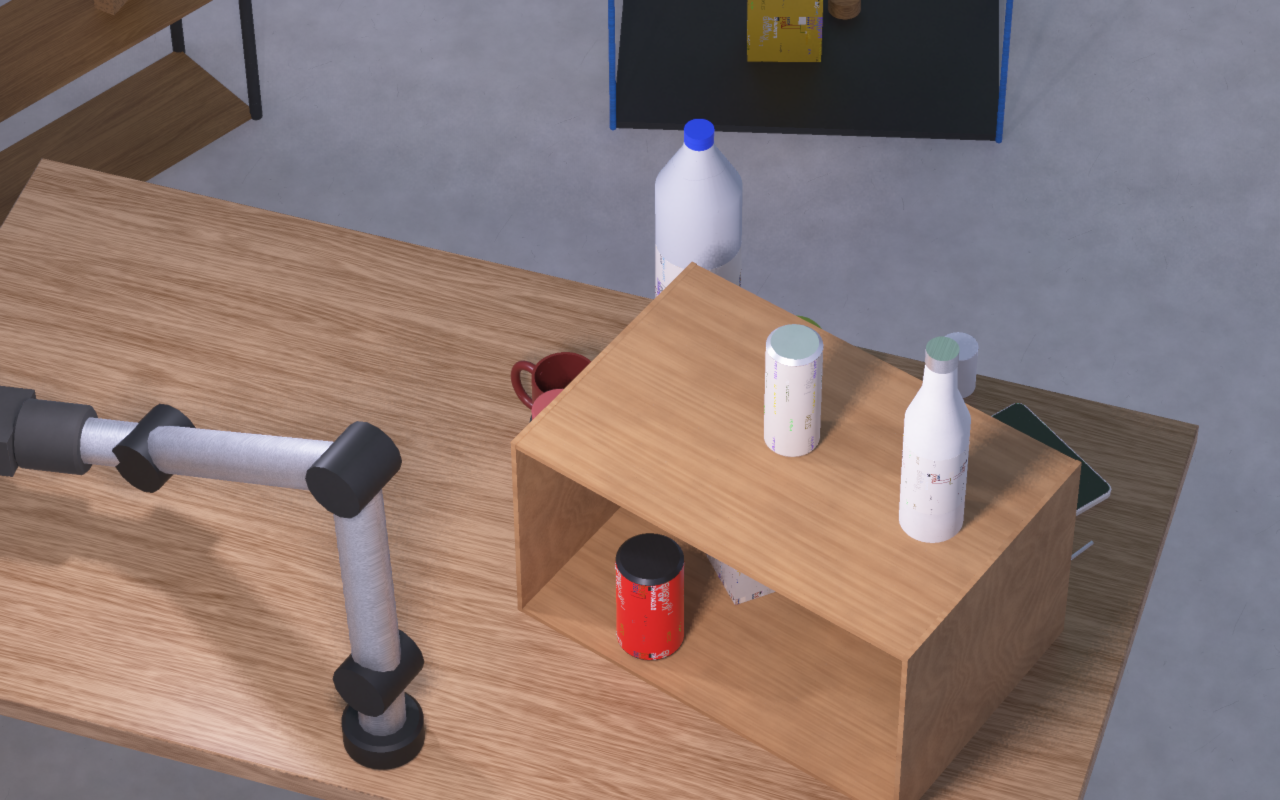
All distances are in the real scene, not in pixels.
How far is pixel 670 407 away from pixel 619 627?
0.780ft

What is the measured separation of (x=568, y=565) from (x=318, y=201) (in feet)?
4.955

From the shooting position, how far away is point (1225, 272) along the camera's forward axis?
18.198ft

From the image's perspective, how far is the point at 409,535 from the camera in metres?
4.275

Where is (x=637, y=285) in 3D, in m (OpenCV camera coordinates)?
(-0.003, -0.149, 5.537)

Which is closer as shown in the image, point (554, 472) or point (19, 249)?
point (554, 472)

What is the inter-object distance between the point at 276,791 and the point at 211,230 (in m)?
0.766

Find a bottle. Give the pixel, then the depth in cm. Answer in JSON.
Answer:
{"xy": [935, 450], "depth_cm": 384.4}

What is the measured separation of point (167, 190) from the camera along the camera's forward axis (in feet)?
15.121

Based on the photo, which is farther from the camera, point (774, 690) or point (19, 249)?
point (19, 249)

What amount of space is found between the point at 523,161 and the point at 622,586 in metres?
1.684

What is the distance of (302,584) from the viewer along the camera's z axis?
4233mm

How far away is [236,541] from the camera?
4271 millimetres

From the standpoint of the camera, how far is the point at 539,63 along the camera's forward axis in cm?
582.2

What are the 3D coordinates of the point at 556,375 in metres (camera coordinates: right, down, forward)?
(-0.085, -0.025, 4.333)

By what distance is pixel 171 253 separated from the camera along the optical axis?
454.4cm

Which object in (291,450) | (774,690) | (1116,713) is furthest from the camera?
(1116,713)

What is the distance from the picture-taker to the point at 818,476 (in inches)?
157.28
